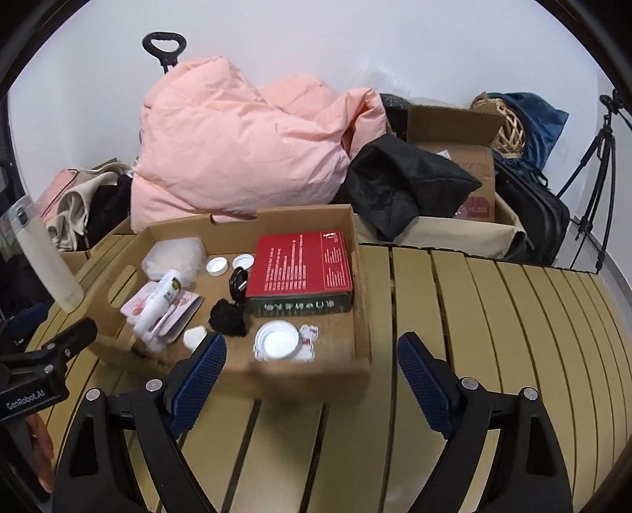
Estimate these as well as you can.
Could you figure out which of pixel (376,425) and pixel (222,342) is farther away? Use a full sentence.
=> Out of pixel (376,425) and pixel (222,342), the one further from the camera is pixel (376,425).
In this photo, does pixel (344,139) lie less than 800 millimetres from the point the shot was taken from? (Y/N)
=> Y
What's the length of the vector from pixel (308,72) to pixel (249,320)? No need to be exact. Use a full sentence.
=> The actual distance between pixel (308,72) and pixel (249,320) is close to 738 millimetres.
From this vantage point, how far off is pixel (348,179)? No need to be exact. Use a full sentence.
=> In camera coordinates, pixel (348,179) has a depth of 370 millimetres.
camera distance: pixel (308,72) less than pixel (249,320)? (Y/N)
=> N
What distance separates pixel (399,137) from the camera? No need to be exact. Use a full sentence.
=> The distance from the camera to pixel (399,137) is 425 millimetres.
